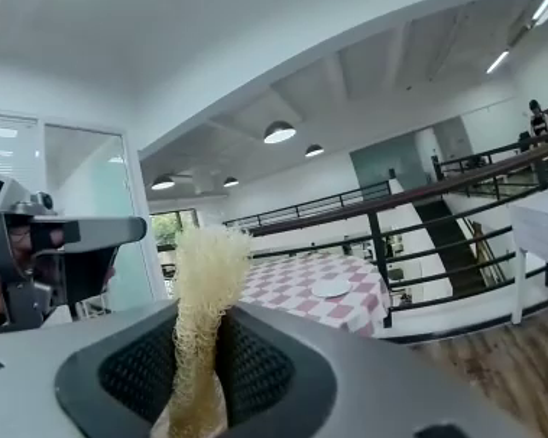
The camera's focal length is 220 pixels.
Which one is closer up, the spot at pixel 68,103 or the spot at pixel 279,324? Tell me briefly.
Should be the spot at pixel 279,324.
What's the as-the-crow-flies distance from the spot at pixel 110,33 to the spot at pixel 9,217? Tell me briefly.
roughly 2.66 m
which of the spot at pixel 409,174 and the spot at pixel 162,16 does the camera see from farther away
Tell me briefly.
The spot at pixel 409,174 lies farther out.
Roughly how far is the spot at pixel 68,103 from the spot at pixel 409,174 in the actual scene? Tell me briefly.
approx 5.75 m
How far is the spot at pixel 110,33 from where the picture was taken? Tell me briefly.
Roughly 1.29 m.
Looking at this photo, what's the depth of the spot at pixel 237,6? Tell me briefly.
The spot at pixel 237,6 sits about 1.24 m away.
How far does the spot at pixel 9,217 lie from the point of view of this shot? Tell me briefly.
Roughly 0.09 m.
